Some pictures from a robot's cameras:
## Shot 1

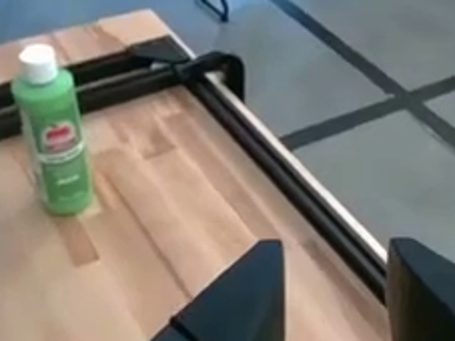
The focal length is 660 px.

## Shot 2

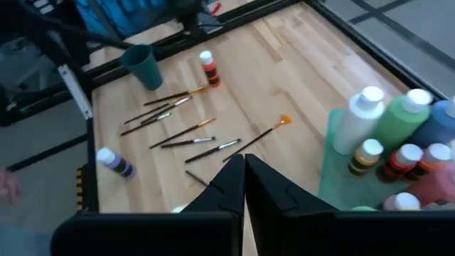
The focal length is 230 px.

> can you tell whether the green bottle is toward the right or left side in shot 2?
right
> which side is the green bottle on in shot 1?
left
